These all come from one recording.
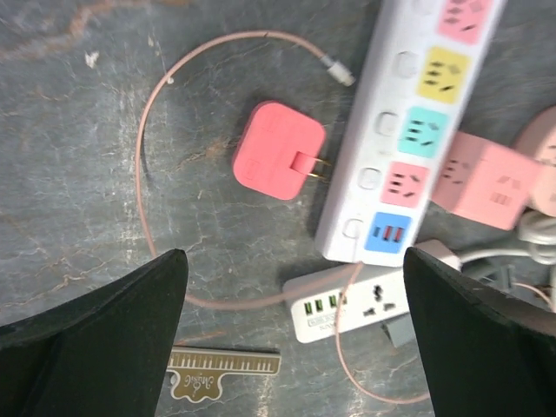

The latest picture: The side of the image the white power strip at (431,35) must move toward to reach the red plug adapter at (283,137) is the left.
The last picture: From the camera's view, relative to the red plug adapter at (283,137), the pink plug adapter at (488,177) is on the right.
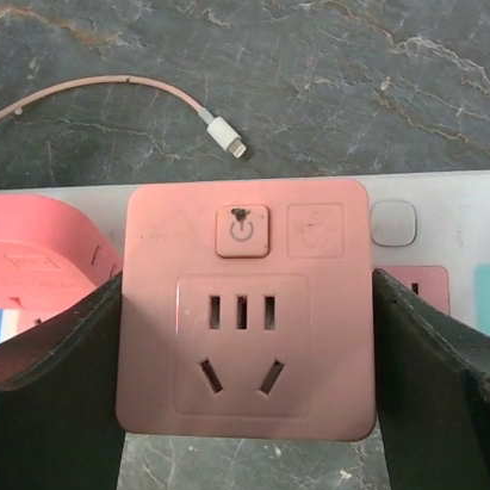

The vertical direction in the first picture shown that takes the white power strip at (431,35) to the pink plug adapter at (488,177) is down.
